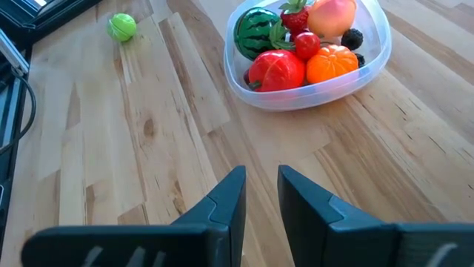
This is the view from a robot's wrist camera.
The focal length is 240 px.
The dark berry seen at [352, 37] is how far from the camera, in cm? ~28 cm.
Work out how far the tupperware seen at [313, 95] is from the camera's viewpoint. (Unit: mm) ~249 mm.
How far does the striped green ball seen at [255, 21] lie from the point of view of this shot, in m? ~0.29 m.
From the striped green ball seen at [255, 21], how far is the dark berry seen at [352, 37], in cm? ~11 cm.
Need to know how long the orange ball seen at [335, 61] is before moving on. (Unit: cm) ~5 cm.
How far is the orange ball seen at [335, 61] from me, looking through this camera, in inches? ~10 in.
